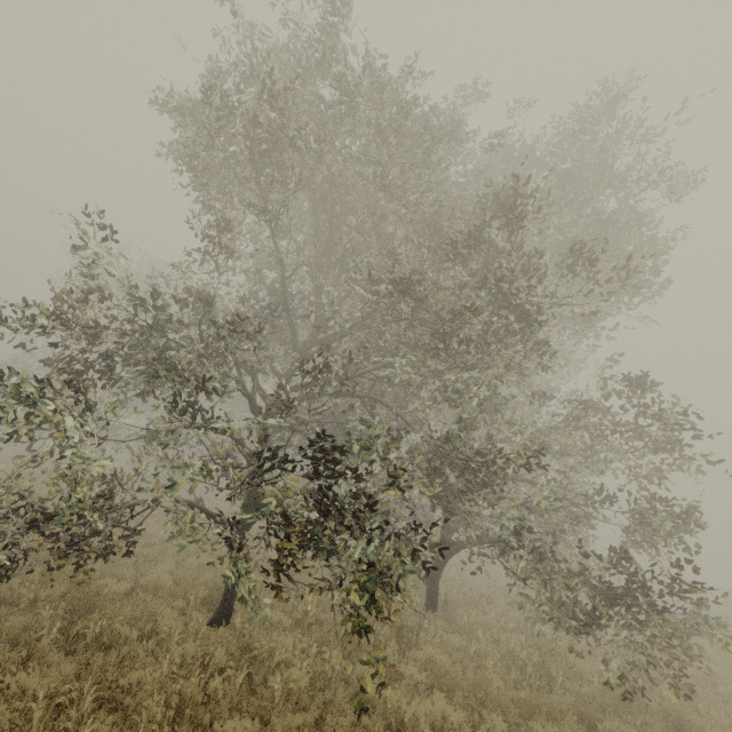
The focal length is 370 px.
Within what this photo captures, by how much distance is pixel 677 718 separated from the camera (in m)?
7.80

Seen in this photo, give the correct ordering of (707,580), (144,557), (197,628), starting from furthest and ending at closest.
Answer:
(707,580), (144,557), (197,628)

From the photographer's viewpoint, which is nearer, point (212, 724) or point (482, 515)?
point (212, 724)

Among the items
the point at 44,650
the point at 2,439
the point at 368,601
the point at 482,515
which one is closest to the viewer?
the point at 368,601

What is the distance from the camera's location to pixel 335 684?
652cm

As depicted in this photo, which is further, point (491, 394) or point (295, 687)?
point (491, 394)

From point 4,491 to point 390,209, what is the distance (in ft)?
30.3

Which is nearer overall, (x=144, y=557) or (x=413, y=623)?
(x=413, y=623)

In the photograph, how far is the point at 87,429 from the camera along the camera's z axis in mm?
5402

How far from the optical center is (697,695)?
30.5 ft

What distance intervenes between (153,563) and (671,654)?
12.4 metres

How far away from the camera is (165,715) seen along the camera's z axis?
15.5 ft

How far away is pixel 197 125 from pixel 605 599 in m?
13.4

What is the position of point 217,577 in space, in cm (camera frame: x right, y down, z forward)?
(-395, 563, 976)

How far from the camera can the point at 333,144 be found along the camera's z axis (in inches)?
333

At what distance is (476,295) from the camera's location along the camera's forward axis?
24.5ft

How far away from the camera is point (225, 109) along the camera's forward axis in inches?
271

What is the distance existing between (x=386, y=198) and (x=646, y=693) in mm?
13432

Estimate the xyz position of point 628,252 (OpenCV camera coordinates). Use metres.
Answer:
(7.92, -3.43, 11.05)

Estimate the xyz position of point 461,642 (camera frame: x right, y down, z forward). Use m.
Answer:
(2.54, 7.35, 9.74)

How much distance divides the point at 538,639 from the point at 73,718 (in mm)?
11299

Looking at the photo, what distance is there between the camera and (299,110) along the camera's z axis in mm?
6871

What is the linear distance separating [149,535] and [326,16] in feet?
53.7
